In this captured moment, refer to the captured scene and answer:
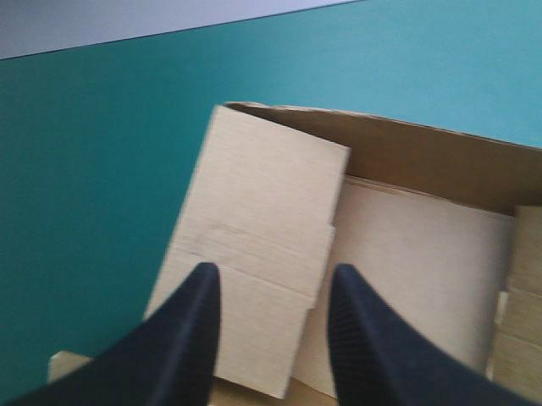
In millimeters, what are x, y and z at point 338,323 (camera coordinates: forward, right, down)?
(106, 17, 36)

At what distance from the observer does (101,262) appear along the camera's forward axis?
42.7 centimetres

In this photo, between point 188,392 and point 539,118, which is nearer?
point 188,392

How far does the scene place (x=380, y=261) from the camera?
33.8 centimetres

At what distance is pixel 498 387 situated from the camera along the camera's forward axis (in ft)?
0.216

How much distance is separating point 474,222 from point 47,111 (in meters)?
0.474

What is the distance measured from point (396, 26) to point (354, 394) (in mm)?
374

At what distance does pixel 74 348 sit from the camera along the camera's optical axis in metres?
0.405

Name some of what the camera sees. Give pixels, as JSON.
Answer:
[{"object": "cover", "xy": [262, 194]}]

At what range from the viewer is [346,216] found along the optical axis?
356mm

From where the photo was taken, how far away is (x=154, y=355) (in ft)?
0.240

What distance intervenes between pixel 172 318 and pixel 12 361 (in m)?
0.435

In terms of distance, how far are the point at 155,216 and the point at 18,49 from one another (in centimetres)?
31.8

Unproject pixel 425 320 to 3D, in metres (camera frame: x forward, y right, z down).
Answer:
(0.317, 0.117, 0.103)

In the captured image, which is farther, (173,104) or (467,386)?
(173,104)

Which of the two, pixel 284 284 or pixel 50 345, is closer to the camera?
pixel 284 284

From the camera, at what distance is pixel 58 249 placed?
1.454ft

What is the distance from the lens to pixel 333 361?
0.112 meters
